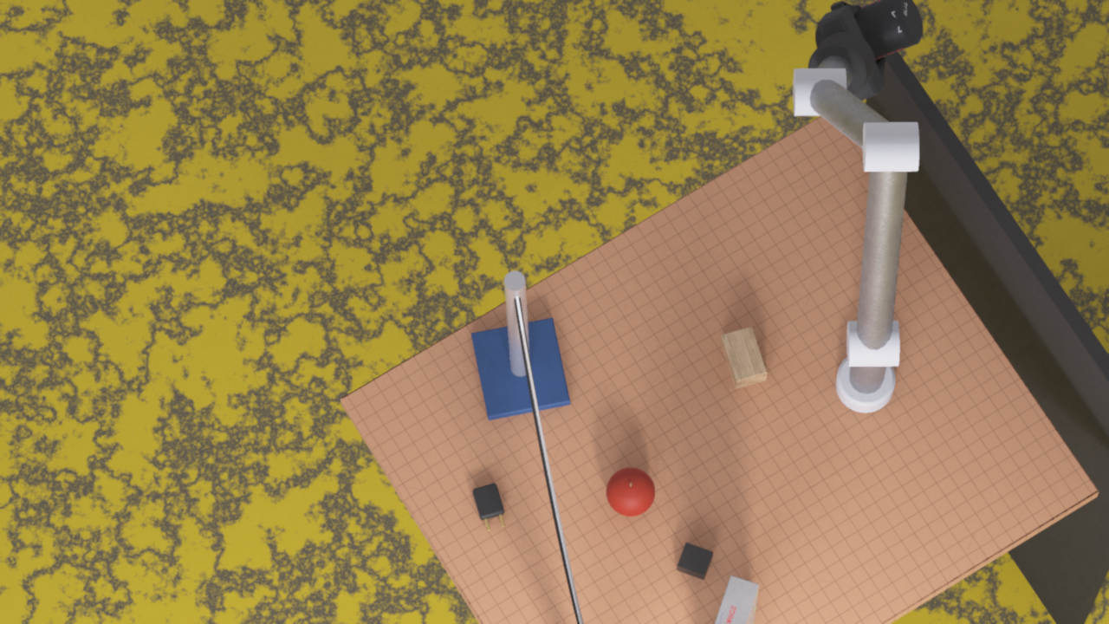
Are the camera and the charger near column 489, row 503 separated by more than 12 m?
No.
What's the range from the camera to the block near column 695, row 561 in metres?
5.2
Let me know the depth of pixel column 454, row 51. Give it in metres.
6.4
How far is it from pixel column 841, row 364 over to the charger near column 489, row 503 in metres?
0.5
